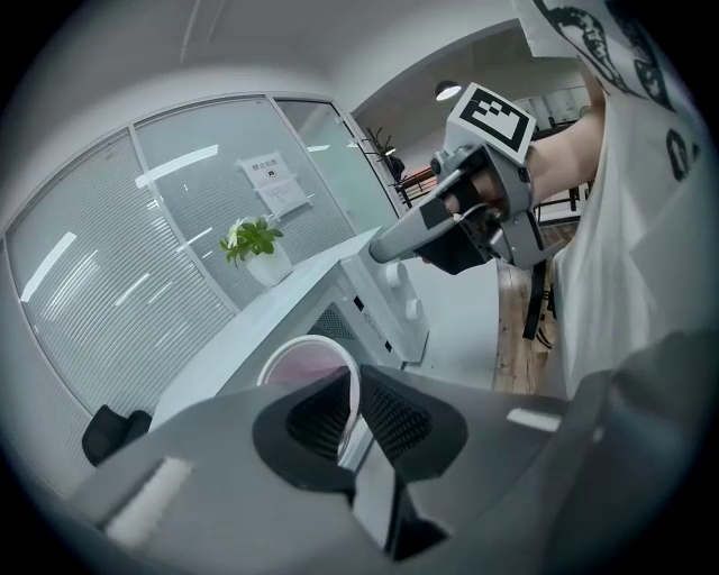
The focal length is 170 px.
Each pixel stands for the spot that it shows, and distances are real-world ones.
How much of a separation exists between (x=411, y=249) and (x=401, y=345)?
0.666 ft

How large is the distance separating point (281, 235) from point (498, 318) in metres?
0.47

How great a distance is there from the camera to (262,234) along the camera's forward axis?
277 mm

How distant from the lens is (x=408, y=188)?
75.26 inches

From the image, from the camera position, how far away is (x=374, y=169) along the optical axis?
6.217 ft

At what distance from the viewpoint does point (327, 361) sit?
0.401ft

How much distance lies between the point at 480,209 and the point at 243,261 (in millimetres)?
359

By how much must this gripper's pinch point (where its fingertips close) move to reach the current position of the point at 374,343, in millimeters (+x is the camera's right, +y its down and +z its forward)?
(21, 40, 149)

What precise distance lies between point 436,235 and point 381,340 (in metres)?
0.20

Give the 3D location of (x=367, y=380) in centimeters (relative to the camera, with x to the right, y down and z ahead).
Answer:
(0.7, 6.0, 9.7)

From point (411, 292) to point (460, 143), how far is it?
0.24 m

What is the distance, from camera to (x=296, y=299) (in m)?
0.18

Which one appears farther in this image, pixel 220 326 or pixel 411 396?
pixel 220 326

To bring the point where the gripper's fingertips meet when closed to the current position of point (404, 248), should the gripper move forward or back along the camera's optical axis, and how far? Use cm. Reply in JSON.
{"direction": "forward", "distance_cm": 3.2}

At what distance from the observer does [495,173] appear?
9.9cm

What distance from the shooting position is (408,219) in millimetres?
130

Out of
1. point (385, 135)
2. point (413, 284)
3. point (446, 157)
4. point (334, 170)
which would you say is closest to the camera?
point (446, 157)

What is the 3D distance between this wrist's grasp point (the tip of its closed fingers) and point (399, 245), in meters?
0.10

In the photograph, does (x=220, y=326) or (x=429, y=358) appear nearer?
(x=429, y=358)

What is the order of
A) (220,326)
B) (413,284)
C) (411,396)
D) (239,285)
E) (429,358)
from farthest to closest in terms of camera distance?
(239,285) > (220,326) > (413,284) > (429,358) > (411,396)

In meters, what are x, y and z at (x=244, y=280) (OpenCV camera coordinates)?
(-0.627, -0.024, 0.850)

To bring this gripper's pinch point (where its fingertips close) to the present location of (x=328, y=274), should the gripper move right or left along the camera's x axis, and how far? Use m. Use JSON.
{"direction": "left", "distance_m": 0.042}

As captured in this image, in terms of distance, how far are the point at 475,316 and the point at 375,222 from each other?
1.79 m

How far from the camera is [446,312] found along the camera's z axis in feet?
1.24

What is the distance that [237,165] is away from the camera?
0.82 metres

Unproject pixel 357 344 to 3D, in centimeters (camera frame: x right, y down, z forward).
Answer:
(0.2, 9.4, 25.6)

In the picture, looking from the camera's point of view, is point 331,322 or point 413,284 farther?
point 413,284
